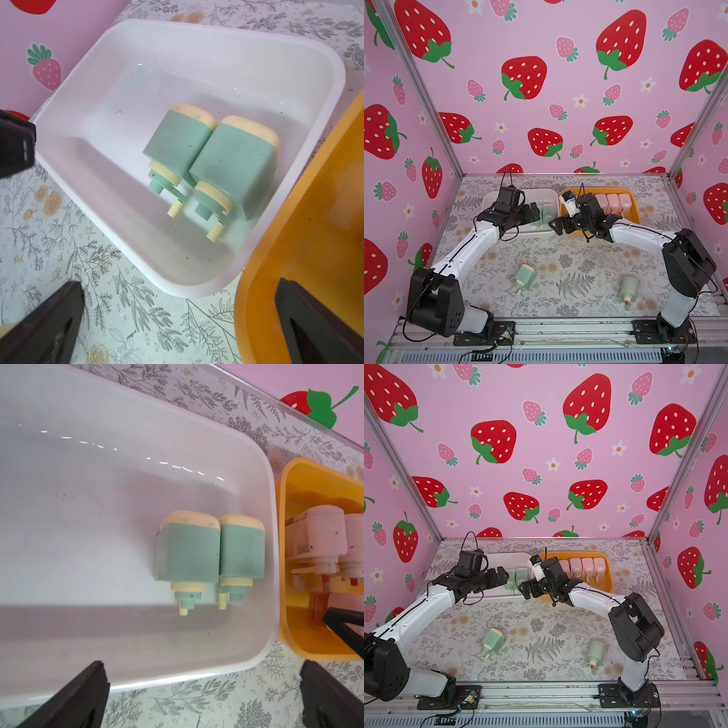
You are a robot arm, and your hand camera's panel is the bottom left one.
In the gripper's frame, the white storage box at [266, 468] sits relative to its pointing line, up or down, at 6.1 centimetres up.
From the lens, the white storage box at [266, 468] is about 25.7 centimetres away.
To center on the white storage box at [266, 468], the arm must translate right.
